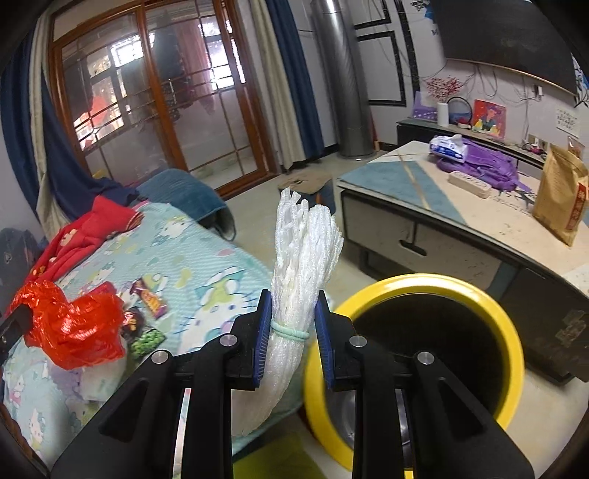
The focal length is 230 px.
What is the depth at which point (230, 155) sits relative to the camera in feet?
6.502

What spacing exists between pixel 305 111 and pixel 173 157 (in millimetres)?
1236

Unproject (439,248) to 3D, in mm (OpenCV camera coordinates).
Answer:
(434, 19, 566)

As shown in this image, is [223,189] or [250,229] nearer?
[250,229]

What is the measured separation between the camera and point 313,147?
206.9 centimetres

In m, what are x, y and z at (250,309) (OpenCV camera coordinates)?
(-0.044, 0.071, 0.227)

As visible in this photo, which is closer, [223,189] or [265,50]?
[265,50]

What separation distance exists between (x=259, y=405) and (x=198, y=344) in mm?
133

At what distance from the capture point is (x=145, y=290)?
0.265 m

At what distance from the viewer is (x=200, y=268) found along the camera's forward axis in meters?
0.307

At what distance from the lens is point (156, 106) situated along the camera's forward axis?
133.0cm

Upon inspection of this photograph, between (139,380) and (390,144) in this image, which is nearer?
(139,380)

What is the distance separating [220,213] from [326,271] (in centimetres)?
98.2

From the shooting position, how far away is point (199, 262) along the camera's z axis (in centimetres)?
31.8

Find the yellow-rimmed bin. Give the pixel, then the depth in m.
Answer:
(434,287), 0.265 m

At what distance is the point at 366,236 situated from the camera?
82.2 cm

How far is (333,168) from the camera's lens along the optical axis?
202.7cm

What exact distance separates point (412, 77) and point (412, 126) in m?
0.648
